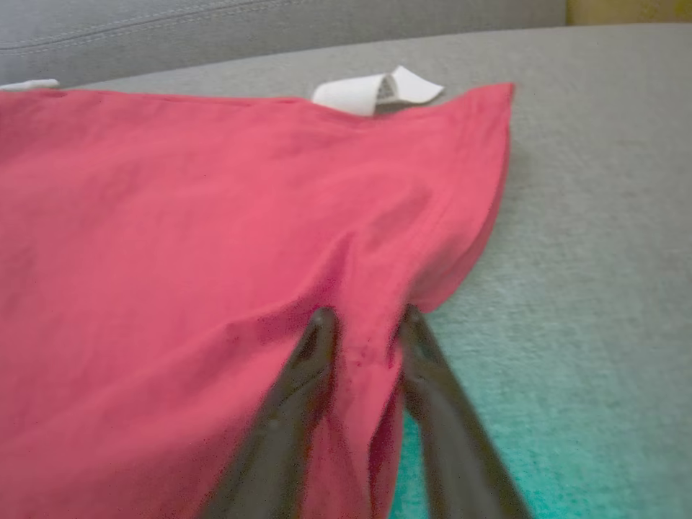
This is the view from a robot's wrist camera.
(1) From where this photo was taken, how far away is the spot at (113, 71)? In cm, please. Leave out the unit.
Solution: 32.4
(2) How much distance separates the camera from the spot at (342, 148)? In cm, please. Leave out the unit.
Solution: 18.1
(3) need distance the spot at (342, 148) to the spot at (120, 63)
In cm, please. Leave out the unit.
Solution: 26.3
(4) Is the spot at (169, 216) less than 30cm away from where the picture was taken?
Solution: yes
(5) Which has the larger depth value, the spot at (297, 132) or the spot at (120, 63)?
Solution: spot at (120, 63)
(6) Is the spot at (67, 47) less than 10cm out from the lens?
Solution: no
